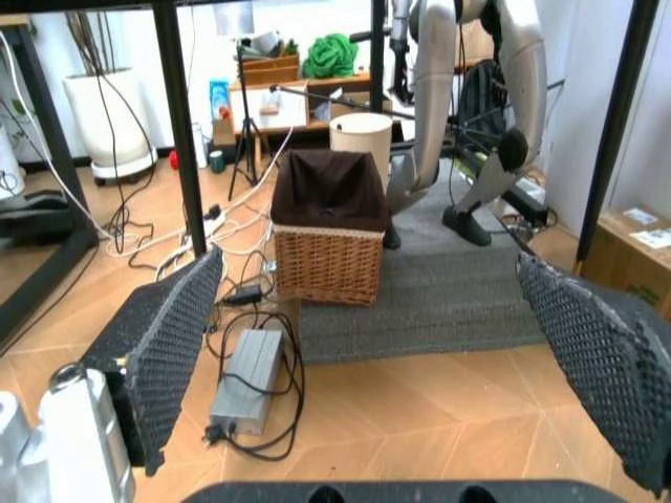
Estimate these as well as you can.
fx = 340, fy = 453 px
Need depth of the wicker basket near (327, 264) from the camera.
about 0.959 metres
